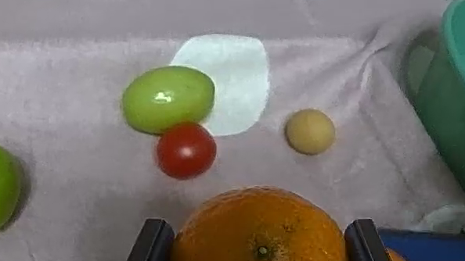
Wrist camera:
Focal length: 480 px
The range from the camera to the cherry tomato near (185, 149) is 241 mm.
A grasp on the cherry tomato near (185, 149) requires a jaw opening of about 31 mm.
